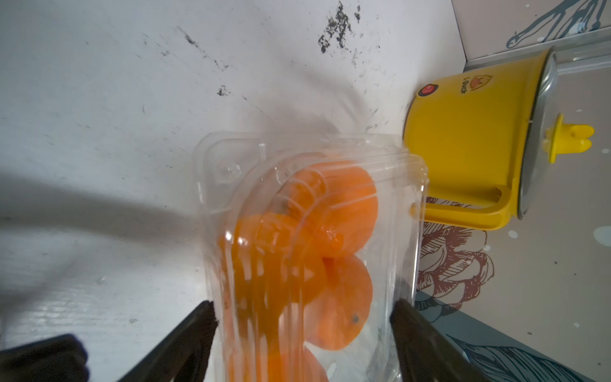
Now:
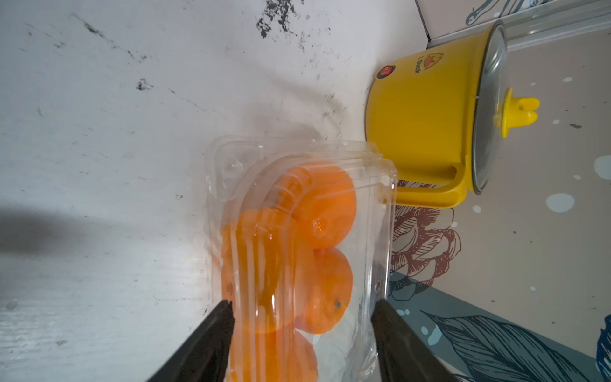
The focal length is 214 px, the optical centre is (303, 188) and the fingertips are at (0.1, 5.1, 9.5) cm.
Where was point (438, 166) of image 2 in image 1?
[481, 188]
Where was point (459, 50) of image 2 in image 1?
[510, 74]
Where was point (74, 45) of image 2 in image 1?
[175, 53]
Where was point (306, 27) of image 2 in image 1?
[359, 44]
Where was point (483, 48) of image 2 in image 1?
[538, 73]
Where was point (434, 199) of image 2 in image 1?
[474, 220]
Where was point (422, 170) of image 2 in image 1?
[463, 190]
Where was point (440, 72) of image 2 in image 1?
[488, 94]
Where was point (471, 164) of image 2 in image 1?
[519, 187]
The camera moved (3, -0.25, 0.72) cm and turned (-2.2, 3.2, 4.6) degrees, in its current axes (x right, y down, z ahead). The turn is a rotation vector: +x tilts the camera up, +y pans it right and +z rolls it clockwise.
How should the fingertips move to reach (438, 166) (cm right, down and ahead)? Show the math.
Match in image 1: (481, 188)
Lens distortion: small
With the camera's turn undone = (481, 188) rotated by (2.2, -3.2, -4.6) degrees = (461, 167)
Disparity in x = 461 - 438 = 23 px
Pixels from centre = 461 - 303 = 158 px
Depth = (focal length * move right - pixels from centre * move ahead) / disparity = (214 * 3 - 158 * 0.72) / 23 = (642 - 113.76) / 23 = 528.24 / 23 = 23.0 cm
Right of the camera ~ 14.5 cm
Down from the camera ~ -2.2 cm
Offset = (right, down, depth) - fingertips = (14.5, -2.2, 23.0) - (0.1, 5.1, 9.5) = (14.4, -7.3, 13.5) cm
Between the fingers? no
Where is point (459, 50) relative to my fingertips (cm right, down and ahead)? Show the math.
Match in image 1: (510, 74)
Lens distortion: small
With the camera's turn undone = (510, 74) rotated by (2.2, -3.2, -4.6) degrees = (483, 54)
Disparity in x = 483 - 459 = 24 px
Pixels from centre = 483 - 303 = 180 px
Depth = (focal length * move right - pixels from centre * move ahead) / disparity = (214 * 3 - 180 * 0.72) / 24 = (642 - 129.6) / 24 = 512.4 / 24 = 21.3 cm
Right of the camera ~ 15.6 cm
Down from the camera ~ -12.8 cm
Offset = (right, down, depth) - fingertips = (15.6, -12.8, 21.3) - (0.1, 5.1, 9.5) = (15.5, -17.9, 11.8) cm
Between the fingers? no
